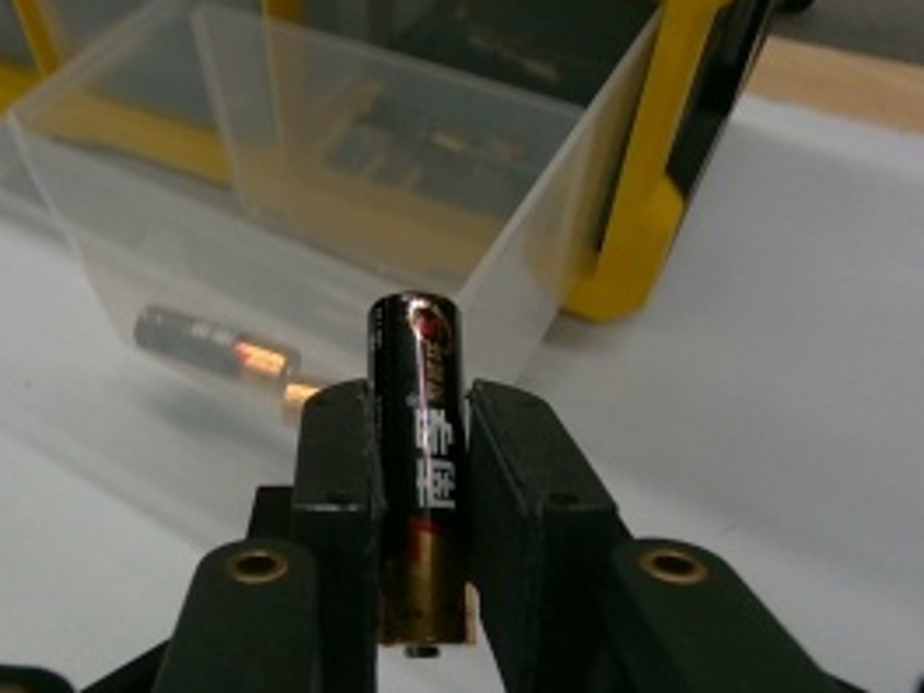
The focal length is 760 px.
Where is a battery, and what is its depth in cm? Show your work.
Location: (414, 383)
Endpoints: (412, 292), (426, 652)
Span in the image = sqrt((426 - 412)**2 + (652 - 292)**2) = 360 px
Actual span ~ 4.6 cm
Distance = focal length * actual span / span in the image = 760 * 4.6 / 360 = 9.7 cm
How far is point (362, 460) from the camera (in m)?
0.083
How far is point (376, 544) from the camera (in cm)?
7.5
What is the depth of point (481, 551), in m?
0.089
